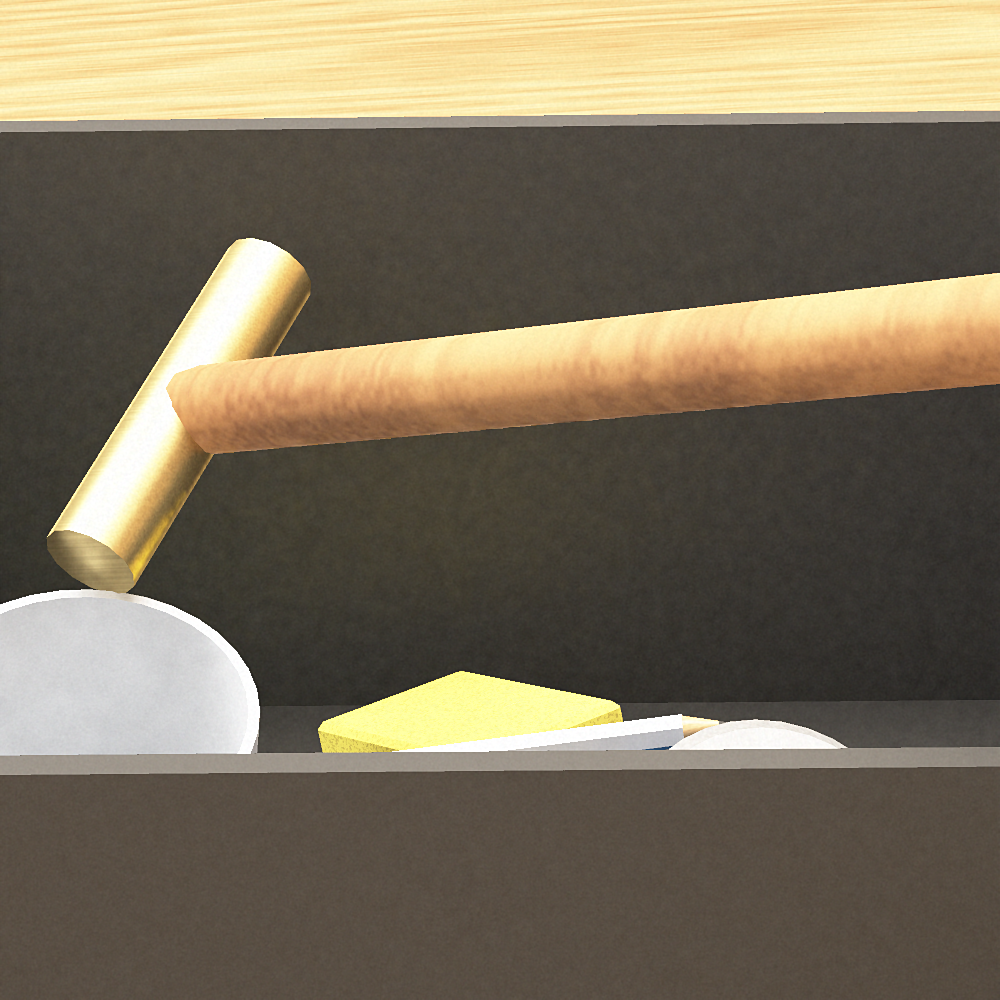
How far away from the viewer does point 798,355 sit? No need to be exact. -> Somewhere near 77 centimetres.
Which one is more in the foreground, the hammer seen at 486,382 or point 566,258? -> It looks like the hammer seen at 486,382 is nearer.
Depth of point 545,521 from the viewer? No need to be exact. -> 106 centimetres or so.
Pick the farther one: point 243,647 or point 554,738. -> Point 243,647 is further away.
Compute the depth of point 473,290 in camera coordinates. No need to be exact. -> I'd say 101 centimetres.
